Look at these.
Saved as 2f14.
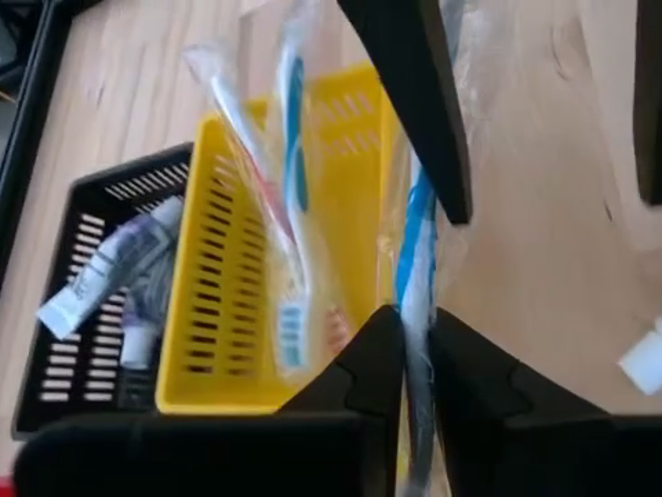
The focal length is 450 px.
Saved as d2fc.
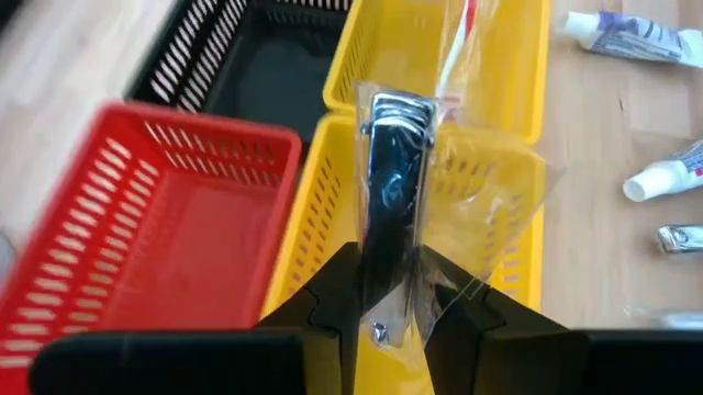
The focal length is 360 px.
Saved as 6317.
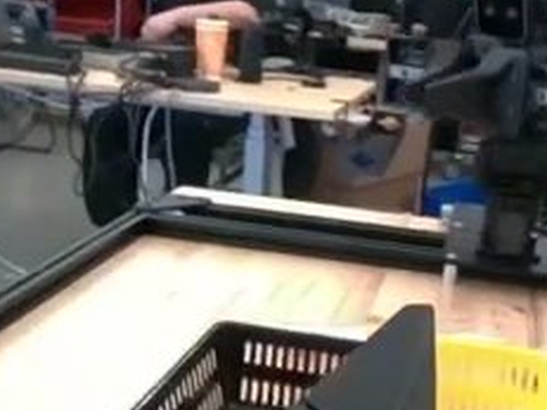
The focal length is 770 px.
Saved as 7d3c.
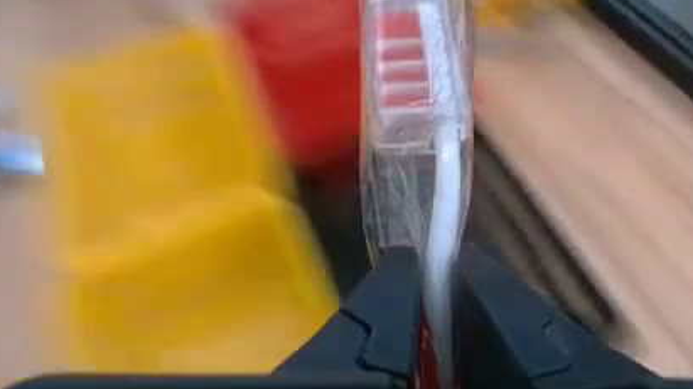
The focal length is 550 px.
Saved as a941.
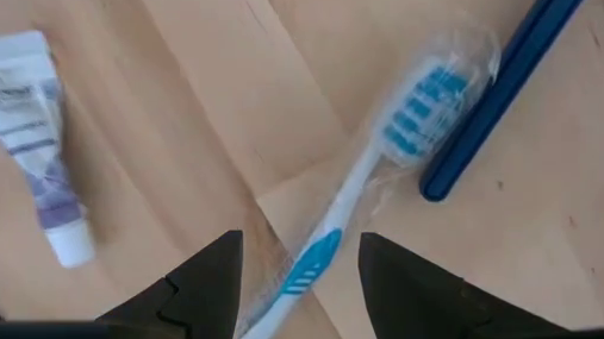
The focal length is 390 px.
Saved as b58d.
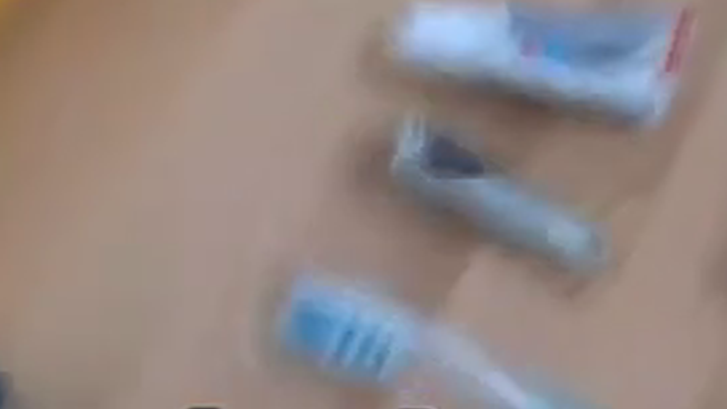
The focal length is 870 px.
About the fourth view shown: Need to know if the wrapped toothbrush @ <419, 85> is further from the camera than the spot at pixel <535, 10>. No.
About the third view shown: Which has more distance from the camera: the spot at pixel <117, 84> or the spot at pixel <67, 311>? spot at pixel <117, 84>
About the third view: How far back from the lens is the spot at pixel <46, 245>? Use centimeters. 322.3
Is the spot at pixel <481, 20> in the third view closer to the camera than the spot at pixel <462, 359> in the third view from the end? No.
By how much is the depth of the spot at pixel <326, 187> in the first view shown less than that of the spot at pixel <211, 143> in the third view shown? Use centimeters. 242.4
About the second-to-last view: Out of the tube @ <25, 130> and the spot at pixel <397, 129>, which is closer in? spot at pixel <397, 129>
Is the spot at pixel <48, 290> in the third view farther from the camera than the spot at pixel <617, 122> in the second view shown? Yes.
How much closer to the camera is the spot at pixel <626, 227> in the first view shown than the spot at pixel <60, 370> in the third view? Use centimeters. 36.5
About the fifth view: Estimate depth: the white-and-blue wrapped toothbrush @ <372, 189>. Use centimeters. 14.9
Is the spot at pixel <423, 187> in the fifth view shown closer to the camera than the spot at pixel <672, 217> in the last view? Yes.
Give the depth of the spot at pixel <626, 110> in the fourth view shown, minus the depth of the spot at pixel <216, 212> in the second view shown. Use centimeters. 13.8
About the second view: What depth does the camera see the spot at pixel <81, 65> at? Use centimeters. 27.1
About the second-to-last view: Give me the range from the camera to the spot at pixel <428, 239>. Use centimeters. 14.9
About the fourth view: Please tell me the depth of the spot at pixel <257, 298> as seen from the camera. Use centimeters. 30.7
